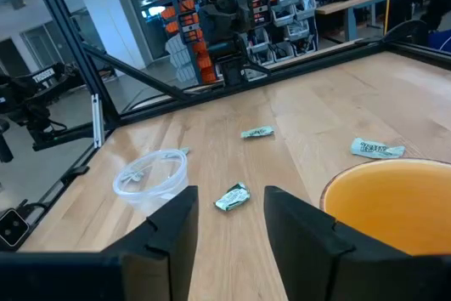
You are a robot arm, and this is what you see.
Vertical direction in the photo, the orange mug to the green-and-white packet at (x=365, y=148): up.
the depth move for the green-and-white packet to reach the orange mug, relative to the camera, is closer
Answer: to be horizontally centred in the photo, the orange mug moves left.
Side of the gripper the green-and-white packet is on (as seen in the image): right
